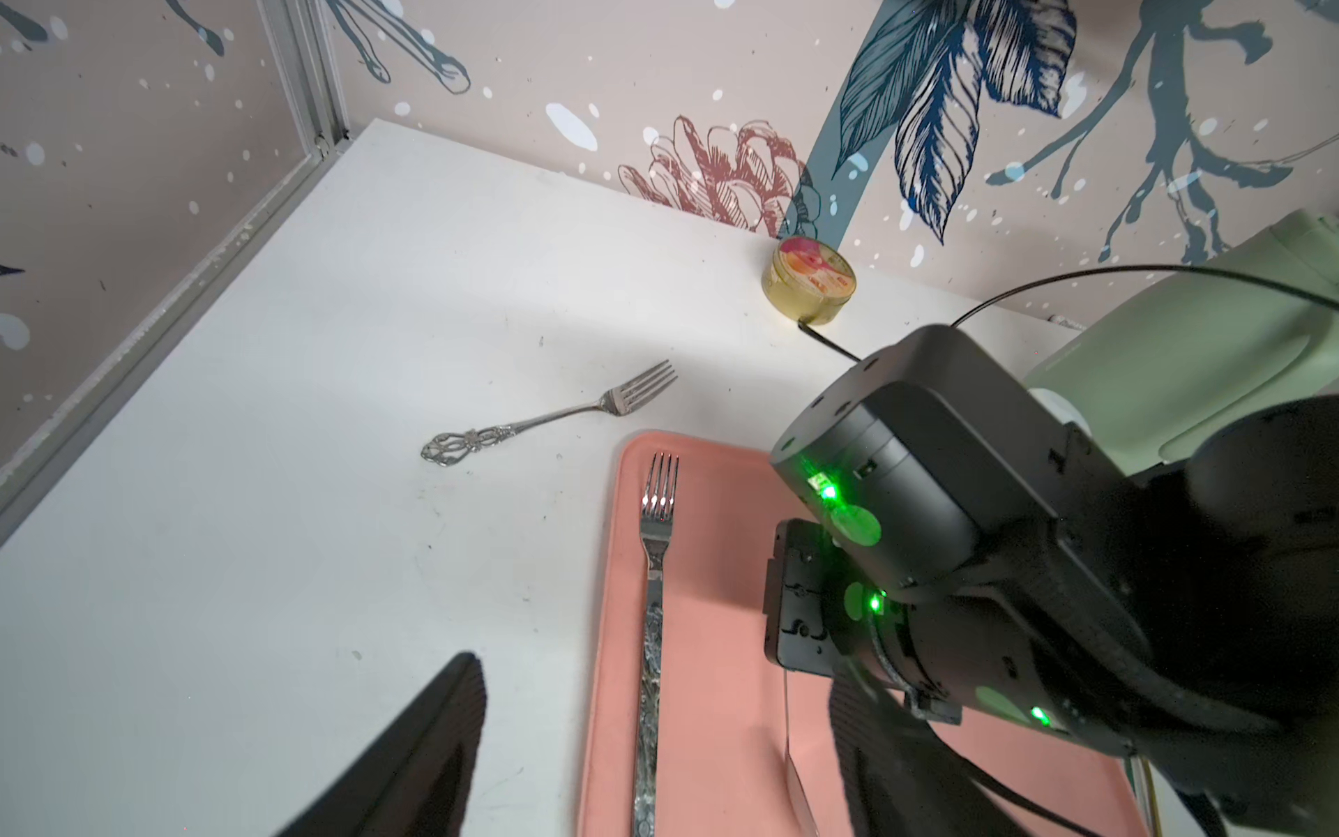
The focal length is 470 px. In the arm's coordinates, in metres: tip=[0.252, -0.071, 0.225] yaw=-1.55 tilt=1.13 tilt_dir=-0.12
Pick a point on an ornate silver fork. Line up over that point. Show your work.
Ornate silver fork: at (545, 422)
Where the gripper would land: (556, 742)
Gap right in the picture ≈ -0.034 m
Gap up in the picture ≈ 0.198 m
Picture right, in the arm's axes = (cos(yaw), sin(yaw)) = (cos(-1.55), sin(-1.55)) = (0.021, -1.000)
Picture up, in the arm's axes = (-sin(yaw), cos(yaw)) = (1.000, 0.021)
Move = gap right × picture right + gap up × picture up = -0.034 × (0.021, -1.000) + 0.198 × (1.000, 0.021) = (0.197, 0.038) m
New position = tip + move = (0.252, -0.071) + (0.197, 0.038) = (0.449, -0.033) m
Distance to move = √(0.197² + 0.038²) = 0.201 m
Lined up before the move (within 0.02 m)? 0.201 ≥ 0.02, so no
